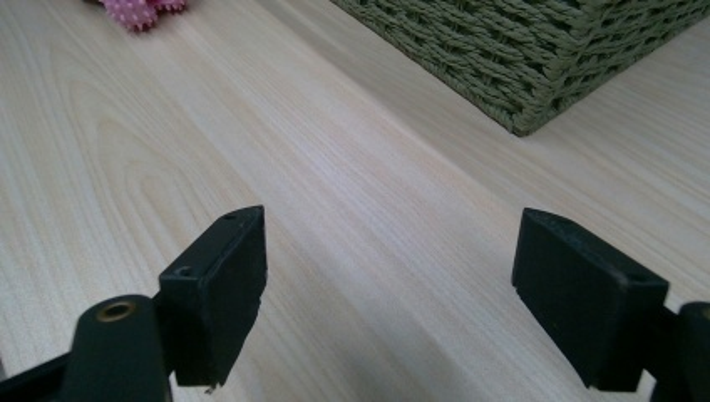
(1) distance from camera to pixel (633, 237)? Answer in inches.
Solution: Around 6.4 inches.
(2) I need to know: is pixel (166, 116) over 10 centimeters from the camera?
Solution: Yep.
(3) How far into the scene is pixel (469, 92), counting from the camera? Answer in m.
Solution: I'd estimate 0.205 meters.
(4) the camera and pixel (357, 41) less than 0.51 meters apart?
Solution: Yep.
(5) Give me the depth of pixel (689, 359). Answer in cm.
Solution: Roughly 5.6 centimeters.
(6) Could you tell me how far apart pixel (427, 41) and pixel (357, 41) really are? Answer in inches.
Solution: Around 2.0 inches, point to point.
